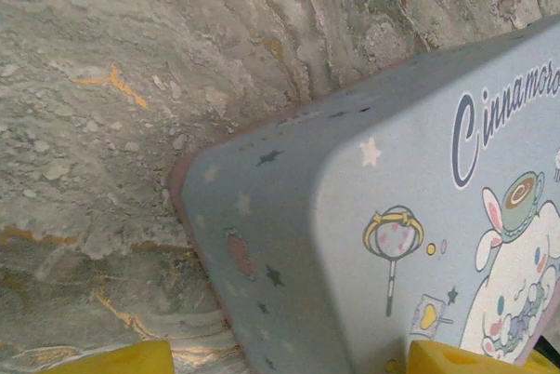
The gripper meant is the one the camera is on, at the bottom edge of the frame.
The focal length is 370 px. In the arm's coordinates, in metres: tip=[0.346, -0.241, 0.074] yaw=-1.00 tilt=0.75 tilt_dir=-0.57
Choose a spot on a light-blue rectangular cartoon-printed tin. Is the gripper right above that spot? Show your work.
Light-blue rectangular cartoon-printed tin: pixel (354, 233)
Spot straight below the gripper: (189, 298)
Gap right in the picture: about 0.002 m
Gap up in the picture: about 0.035 m
Picture right, in the arm's axes = (cos(yaw), sin(yaw)) = (cos(-1.00), sin(-1.00)) = (0.540, -0.841)
Picture up, in the arm's axes = (-sin(yaw), cos(yaw)) = (0.841, 0.540)
Move = gap right * picture right + gap up * picture up = 0.002 * (0.540, -0.841) + 0.035 * (0.841, 0.540) = (0.031, 0.017) m
Goal = tip + move = (0.346, -0.241) + (0.031, 0.017) = (0.377, -0.224) m
Distance to move = sqrt(0.031^2 + 0.017^2) = 0.035 m
Lined up (within 0.02 m)? 0.035 >= 0.02, so no
